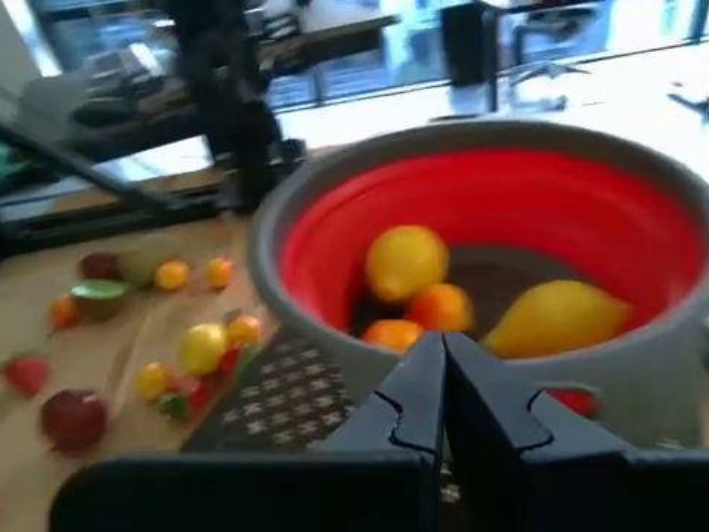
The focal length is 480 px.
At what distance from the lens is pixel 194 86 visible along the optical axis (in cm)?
46.7

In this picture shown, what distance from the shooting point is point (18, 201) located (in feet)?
2.632

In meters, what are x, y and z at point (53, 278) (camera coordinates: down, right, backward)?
(0.016, -0.375, -0.637)

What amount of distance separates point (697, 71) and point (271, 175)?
3783 millimetres

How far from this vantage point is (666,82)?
3.137 metres

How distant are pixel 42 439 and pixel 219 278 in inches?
8.43

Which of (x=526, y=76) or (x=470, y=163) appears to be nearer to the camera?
(x=470, y=163)

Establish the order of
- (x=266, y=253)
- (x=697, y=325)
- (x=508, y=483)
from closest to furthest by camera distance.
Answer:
(x=508, y=483), (x=697, y=325), (x=266, y=253)

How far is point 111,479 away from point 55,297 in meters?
0.655

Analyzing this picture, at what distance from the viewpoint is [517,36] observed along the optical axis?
328.6 cm

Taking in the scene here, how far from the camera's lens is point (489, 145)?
11.06 inches

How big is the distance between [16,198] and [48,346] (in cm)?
41.3

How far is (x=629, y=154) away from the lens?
8.84 inches

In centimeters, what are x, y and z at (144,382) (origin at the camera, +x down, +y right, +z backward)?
(10.0, -17.9, -43.0)

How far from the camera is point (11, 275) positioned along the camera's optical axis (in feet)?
2.167

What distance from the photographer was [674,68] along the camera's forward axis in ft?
10.654

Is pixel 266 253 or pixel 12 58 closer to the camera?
pixel 266 253

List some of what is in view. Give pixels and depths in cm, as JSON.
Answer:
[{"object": "yellow lemon", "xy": [403, 259], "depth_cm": 24.9}, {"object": "longer yellow fruit", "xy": [556, 319], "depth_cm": 19.4}]
